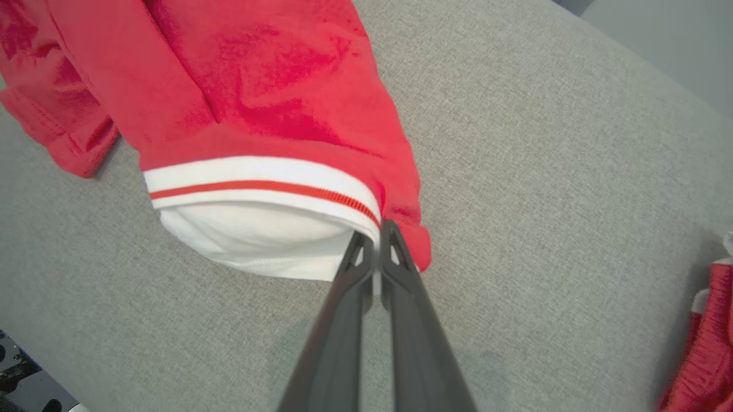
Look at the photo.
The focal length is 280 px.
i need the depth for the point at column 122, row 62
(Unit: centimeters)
15.7 cm
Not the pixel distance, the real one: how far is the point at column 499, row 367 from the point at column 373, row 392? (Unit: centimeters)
8.0 cm
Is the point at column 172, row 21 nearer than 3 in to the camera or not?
no
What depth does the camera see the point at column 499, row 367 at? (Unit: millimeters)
174 mm
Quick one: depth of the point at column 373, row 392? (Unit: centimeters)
17.1 cm
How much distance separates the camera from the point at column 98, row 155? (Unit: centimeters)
18.0 cm
